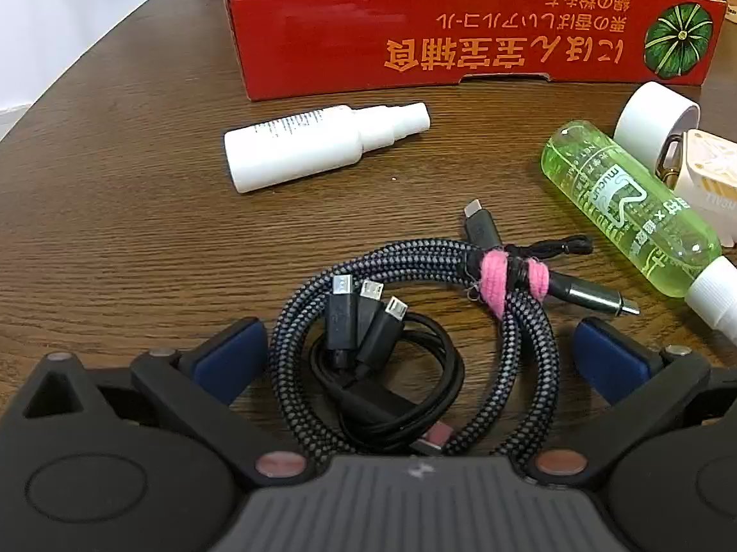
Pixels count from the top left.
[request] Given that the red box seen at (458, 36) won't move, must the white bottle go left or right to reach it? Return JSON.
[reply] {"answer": "right"}
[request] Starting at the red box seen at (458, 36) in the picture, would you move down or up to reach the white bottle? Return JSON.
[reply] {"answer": "down"}
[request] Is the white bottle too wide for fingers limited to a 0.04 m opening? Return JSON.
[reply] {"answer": false}
